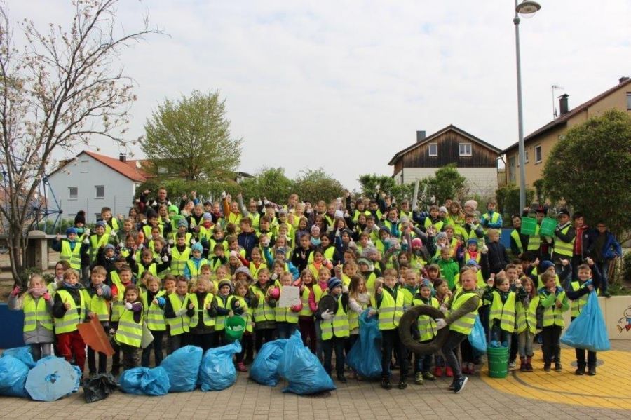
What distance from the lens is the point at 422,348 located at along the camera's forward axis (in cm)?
696

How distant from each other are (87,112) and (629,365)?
12396 mm

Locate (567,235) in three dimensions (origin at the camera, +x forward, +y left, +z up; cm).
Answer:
(1027, -484, -49)

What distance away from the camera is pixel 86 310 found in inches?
297

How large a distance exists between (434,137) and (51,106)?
1384 inches

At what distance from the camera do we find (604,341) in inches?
289

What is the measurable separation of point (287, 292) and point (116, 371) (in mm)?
2744

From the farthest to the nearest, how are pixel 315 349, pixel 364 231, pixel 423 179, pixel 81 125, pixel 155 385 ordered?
pixel 423 179, pixel 81 125, pixel 364 231, pixel 315 349, pixel 155 385

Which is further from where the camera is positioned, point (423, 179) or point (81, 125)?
point (423, 179)

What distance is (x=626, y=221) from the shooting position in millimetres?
11656

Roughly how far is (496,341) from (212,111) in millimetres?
37079

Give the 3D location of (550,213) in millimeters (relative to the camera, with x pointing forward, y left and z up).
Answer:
(14883, -6529, -98)

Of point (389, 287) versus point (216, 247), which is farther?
point (216, 247)

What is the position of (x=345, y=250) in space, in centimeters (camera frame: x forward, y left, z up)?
(998, -56, -76)

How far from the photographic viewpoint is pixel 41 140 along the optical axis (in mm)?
12570

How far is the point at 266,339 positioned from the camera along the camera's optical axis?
27.7ft

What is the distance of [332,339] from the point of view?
7.53 meters

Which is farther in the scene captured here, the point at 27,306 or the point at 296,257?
the point at 296,257

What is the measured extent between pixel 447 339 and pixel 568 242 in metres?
4.66

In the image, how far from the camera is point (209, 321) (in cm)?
773

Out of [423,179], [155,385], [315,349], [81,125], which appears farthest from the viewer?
[423,179]

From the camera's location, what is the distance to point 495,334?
8.15 metres

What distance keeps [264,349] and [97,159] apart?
49599mm
